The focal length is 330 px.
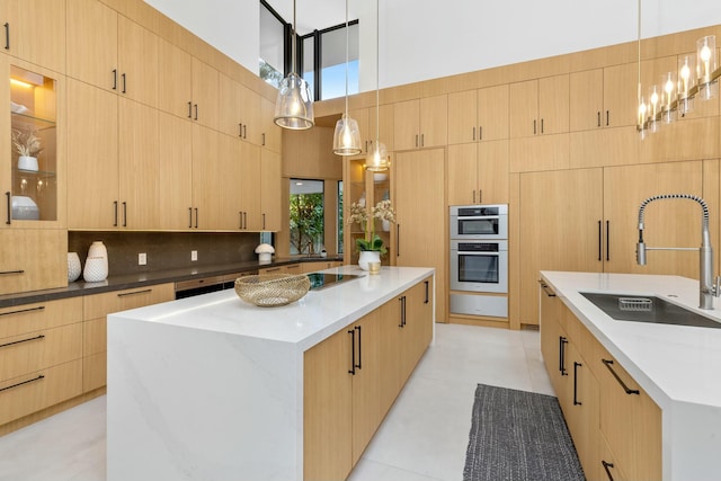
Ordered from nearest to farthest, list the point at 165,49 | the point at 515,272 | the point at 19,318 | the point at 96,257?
the point at 19,318 < the point at 96,257 < the point at 165,49 < the point at 515,272

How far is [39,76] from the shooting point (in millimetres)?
2297

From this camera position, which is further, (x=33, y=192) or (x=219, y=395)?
(x=33, y=192)

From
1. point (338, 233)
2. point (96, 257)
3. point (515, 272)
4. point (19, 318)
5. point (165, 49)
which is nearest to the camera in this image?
point (19, 318)

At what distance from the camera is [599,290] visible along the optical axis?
203 centimetres

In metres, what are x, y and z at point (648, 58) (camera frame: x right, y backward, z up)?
(3.12, -3.61, 1.98)

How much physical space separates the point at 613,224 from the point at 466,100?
2.27 metres

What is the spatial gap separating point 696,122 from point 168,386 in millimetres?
5074

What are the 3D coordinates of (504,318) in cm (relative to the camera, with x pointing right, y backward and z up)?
(182, -420, -98)

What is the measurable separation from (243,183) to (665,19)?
5268 millimetres

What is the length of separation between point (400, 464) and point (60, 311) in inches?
92.4

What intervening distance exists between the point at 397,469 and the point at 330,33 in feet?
20.0

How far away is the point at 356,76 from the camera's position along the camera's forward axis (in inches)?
209

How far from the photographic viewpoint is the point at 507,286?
165 inches

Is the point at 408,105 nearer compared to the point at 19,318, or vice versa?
the point at 19,318

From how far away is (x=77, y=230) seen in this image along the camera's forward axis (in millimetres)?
2551

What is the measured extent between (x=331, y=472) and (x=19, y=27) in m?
3.22

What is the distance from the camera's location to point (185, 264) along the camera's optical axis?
3.81m

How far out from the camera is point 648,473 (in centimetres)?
84

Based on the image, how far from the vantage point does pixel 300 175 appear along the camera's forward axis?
5402 mm

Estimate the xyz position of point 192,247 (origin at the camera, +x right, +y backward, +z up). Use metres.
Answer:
(-1.98, -3.92, -0.08)

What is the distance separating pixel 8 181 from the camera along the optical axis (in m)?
2.11

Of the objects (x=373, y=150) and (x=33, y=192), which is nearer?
(x=33, y=192)
